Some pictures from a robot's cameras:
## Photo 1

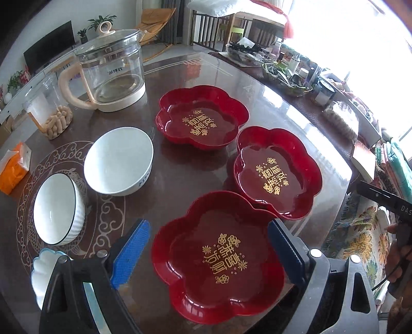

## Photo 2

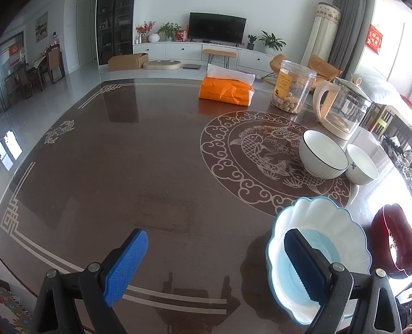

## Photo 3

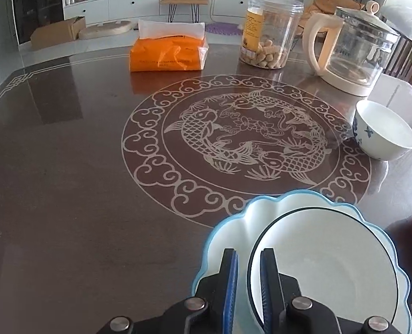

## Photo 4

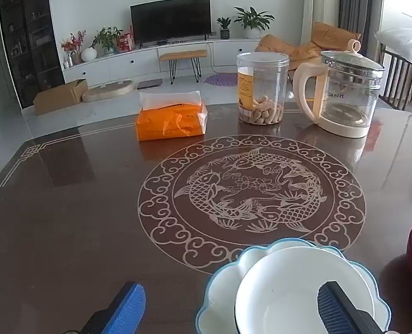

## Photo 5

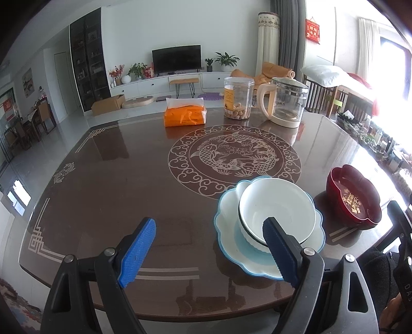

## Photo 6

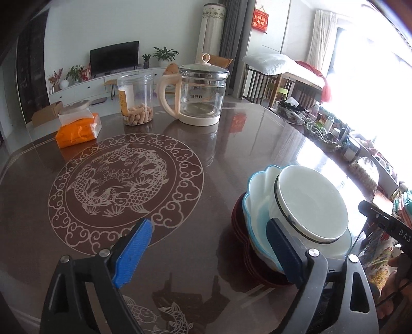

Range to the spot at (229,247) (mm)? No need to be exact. I'd estimate 220 mm.
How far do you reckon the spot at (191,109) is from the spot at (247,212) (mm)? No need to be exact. Roughly 387 mm.
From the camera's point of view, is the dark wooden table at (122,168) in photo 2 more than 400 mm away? no
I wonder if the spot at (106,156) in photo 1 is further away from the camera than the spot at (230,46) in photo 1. no
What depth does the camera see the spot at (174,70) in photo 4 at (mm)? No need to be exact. Approximately 2664 mm.
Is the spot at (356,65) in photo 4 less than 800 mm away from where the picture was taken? yes
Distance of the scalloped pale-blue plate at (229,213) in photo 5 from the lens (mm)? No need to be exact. 226 mm, roughly.
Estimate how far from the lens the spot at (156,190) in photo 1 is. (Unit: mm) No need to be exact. Roughly 239 mm.
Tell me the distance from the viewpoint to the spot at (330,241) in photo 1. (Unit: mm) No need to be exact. Roughly 499 mm from the viewpoint.
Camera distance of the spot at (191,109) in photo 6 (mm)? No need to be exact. Roughly 448 mm from the viewpoint.
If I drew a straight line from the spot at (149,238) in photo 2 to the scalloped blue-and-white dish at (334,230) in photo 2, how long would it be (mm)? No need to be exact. Estimated: 269 mm.
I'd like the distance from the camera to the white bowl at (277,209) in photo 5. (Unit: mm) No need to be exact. The white bowl at (277,209) in photo 5 sits about 221 mm away.
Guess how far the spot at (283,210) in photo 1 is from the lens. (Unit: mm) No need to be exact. The camera is 243 mm from the spot at (283,210) in photo 1.
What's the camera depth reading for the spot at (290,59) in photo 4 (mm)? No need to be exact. Somewhere near 1829 mm.
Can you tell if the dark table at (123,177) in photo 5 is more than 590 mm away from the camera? no
